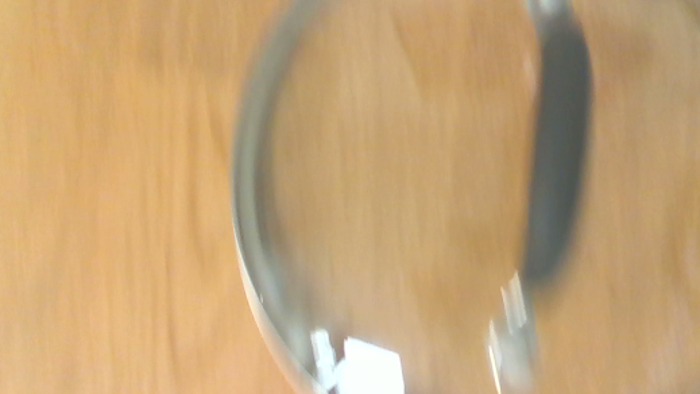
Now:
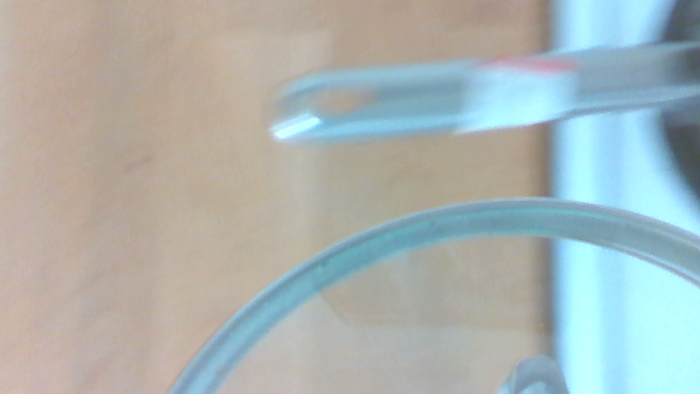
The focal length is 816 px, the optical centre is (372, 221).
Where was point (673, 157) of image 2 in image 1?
out of view
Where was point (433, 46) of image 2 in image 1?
out of view
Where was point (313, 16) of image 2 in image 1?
out of view
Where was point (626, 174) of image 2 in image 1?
out of view
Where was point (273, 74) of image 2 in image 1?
out of view
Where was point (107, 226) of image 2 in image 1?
out of view
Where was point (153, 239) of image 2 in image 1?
out of view
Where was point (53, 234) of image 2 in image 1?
out of view
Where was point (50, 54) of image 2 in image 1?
out of view
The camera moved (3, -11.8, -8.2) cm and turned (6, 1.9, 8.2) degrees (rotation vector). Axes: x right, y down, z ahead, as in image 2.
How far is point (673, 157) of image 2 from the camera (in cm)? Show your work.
Same point in image 1: out of view, so can't triangulate
Depth: about 37.7 cm
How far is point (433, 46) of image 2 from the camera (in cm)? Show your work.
Same point in image 1: out of view, so can't triangulate
Depth: about 38.1 cm
